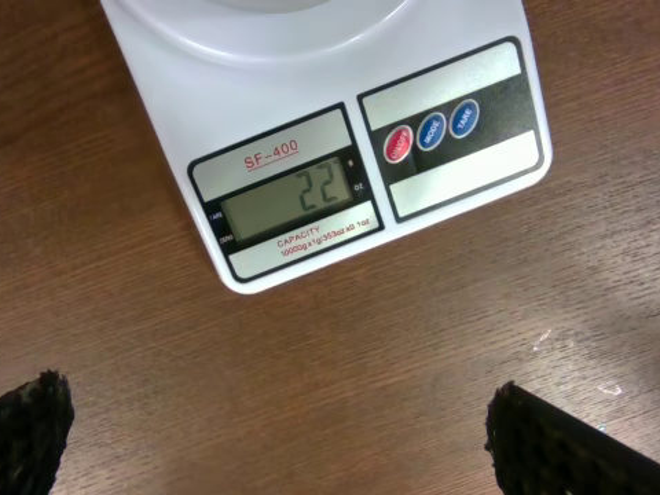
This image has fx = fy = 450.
[request] by how far is the scale at (347,110) above or below the gripper axis in the wrist cam image
[reply] Up: 0.043 m.
[request] what is distance of the scale at (347,110) to the camera
[reply] 0.179 m.
